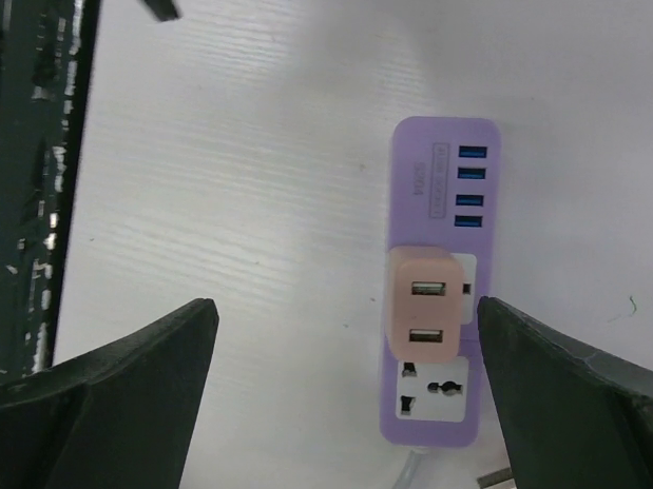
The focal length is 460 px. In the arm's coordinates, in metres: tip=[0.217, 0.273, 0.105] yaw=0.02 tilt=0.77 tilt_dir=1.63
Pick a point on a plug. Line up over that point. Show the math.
Plug: at (424, 300)
Going straight down, the gripper lands at: (353, 265)
Error right in the image ≈ 0.029 m
Error up in the image ≈ -0.003 m
Image right, in the arm's axes = (cos(yaw), sin(yaw)) = (cos(0.02), sin(0.02)) = (1.000, 0.020)
Image up, in the arm's axes = (-sin(yaw), cos(yaw)) = (-0.020, 1.000)
Move = error right · image right + error up · image up = 0.029 · (1.000, 0.020) + (-0.003) · (-0.020, 1.000) = (0.029, -0.002) m
Target = tip + move = (0.217, 0.273) + (0.029, -0.002) = (0.246, 0.271) m
Length of the move = √(0.029² + (-0.002)²) = 0.029 m
Already lined up (within 0.02 m)? 0.029 ≥ 0.02, so no
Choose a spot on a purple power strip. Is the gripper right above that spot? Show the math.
Purple power strip: at (439, 144)
Going straight down, the gripper lands at: (353, 265)
Error right in the image ≈ 0.040 m
Error up in the image ≈ 0.059 m
Image right, in the arm's axes = (cos(yaw), sin(yaw)) = (cos(0.02), sin(0.02)) = (1.000, 0.020)
Image up, in the arm's axes = (-sin(yaw), cos(yaw)) = (-0.020, 1.000)
Move = error right · image right + error up · image up = 0.040 · (1.000, 0.020) + 0.059 · (-0.020, 1.000) = (0.039, 0.060) m
Target = tip + move = (0.217, 0.273) + (0.039, 0.060) = (0.256, 0.333) m
Length of the move = √(0.039² + 0.060²) = 0.072 m
Lined up (within 0.02 m)? 0.072 ≥ 0.02, so no
